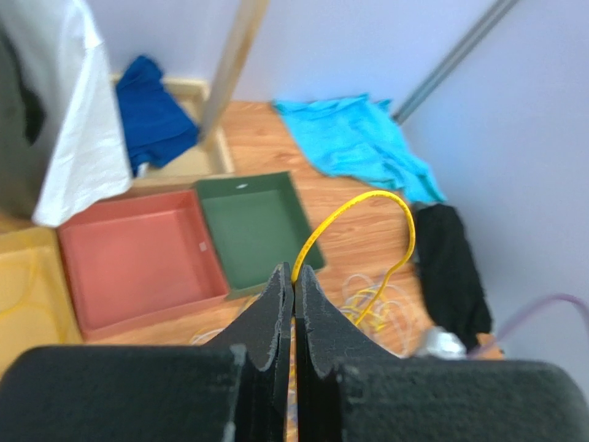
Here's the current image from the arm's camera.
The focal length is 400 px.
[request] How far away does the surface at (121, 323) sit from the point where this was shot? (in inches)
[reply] 20 in
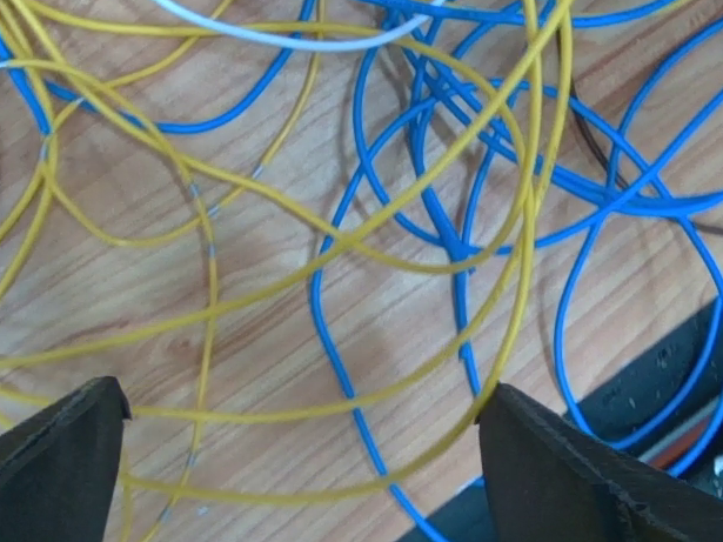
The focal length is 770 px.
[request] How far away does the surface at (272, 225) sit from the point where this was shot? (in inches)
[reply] 7 in
